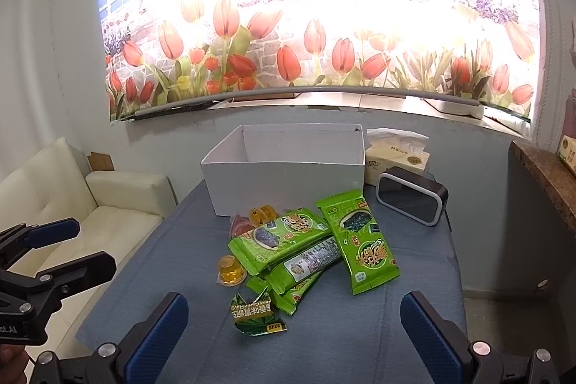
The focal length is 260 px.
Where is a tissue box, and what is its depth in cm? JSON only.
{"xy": [381, 158], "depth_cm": 49.3}
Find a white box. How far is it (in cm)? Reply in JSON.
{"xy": [283, 166], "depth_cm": 40.4}
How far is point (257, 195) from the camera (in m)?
0.452
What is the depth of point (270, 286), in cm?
33.3
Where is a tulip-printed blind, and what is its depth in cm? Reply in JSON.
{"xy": [200, 15], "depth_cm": 50.9}
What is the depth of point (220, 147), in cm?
49.9
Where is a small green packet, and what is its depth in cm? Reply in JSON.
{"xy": [367, 255], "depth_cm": 34.9}
